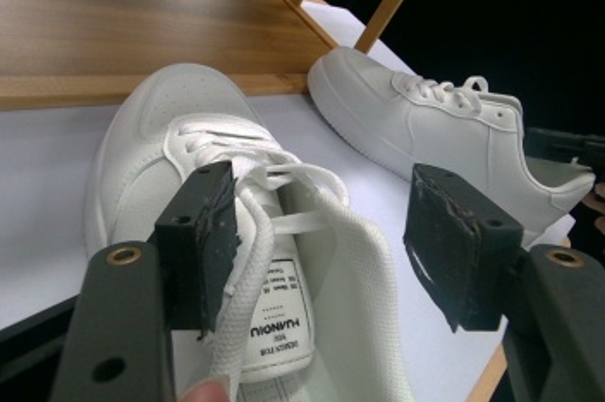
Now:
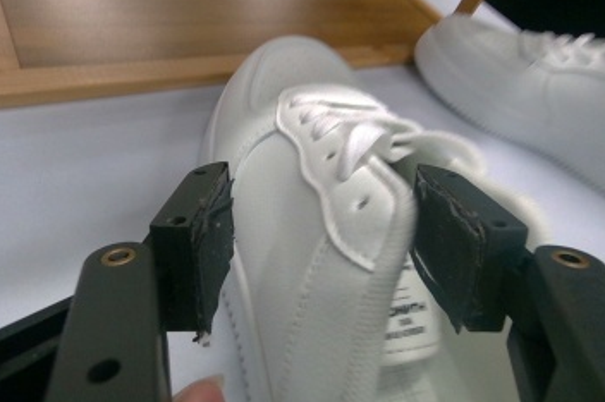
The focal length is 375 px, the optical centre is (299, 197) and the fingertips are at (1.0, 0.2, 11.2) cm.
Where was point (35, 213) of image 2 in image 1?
out of view
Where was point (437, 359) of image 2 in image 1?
[311, 371]
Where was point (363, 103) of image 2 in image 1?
[249, 134]
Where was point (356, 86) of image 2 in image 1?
[246, 116]
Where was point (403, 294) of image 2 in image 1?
[278, 312]
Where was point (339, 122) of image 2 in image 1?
[221, 152]
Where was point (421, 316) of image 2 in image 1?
[296, 332]
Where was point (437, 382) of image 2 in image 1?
[313, 392]
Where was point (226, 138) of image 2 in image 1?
[114, 163]
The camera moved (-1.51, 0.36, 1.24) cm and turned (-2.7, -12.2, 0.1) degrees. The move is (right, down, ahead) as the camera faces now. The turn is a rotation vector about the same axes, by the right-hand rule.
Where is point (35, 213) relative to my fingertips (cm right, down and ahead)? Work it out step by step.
Match in image 1: out of view, so can't triangulate
Depth ≈ 17.2 cm
Right of the camera ≈ -12.3 cm
Down from the camera ≈ 0.7 cm
Offset = (right, down, depth) - fingertips = (-12.3, 0.7, 17.2) - (1.0, 0.2, 11.2) = (-13.3, 0.5, 6.0) cm
Between the fingers? no
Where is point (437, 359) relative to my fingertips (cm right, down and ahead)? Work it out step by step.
Match in image 1: (311, 371)
Lens distortion: small
Corrected for the turn = (311, 371) rotated by (2.7, 12.2, -0.1) degrees = (392, 355)
Disparity in x = 392 - 437 = -45 px
Pixels from centre = 392 - 299 = 93 px
Depth = (focal length × move right - pixels from centre × move ahead) / disparity = (375 × (-1.51) - 93 × 1.24) / (-45) = (-566.25 - 115.32) / (-45) = -681.57 / (-45) = 15.1 cm
Right of the camera = (x - centre x) × depth / focal length = (437 - 299) × 15.1 / 375 = 5.6 cm
Down from the camera = (y - centre y) × depth / focal length = (359 - 197) × 15.1 / 375 = 6.5 cm
Offset = (right, down, depth) - fingertips = (5.6, 6.5, 15.1) - (1.0, 0.2, 11.2) = (4.6, 6.3, 3.9) cm
Between the fingers? no
